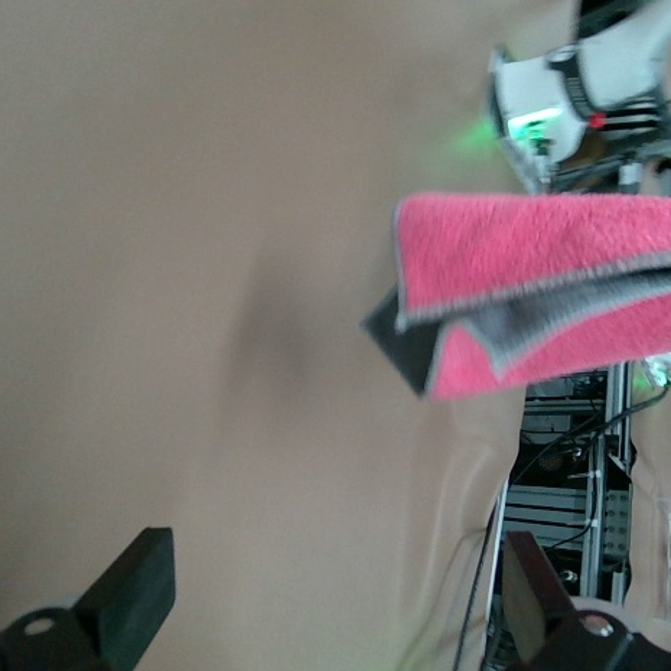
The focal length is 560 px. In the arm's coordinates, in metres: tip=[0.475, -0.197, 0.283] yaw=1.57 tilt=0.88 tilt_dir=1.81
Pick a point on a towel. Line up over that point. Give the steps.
Towel: at (524, 289)
Going straight down, the gripper lands at: (11, 463)
Offset right in the image ≈ 0.157 m
Offset up in the image ≈ 0.096 m
Image right, in the arm's axes = (cos(yaw), sin(yaw)) = (cos(1.57), sin(1.57)) = (0.001, 1.000)
Image up, in the arm's axes = (-sin(yaw), cos(yaw)) = (-1.000, 0.001)
Move = offset right * image right + offset up * image up = 0.157 * (0.001, 1.000) + 0.096 * (-1.000, 0.001) = (-0.096, 0.157) m
Goal = tip + move = (0.475, -0.197) + (-0.096, 0.157) = (0.379, -0.040) m
Distance to move = sqrt((-0.096)^2 + 0.157^2) = 0.184 m
Lined up before moving (within 0.02 m)? 0.184 >= 0.02, so no
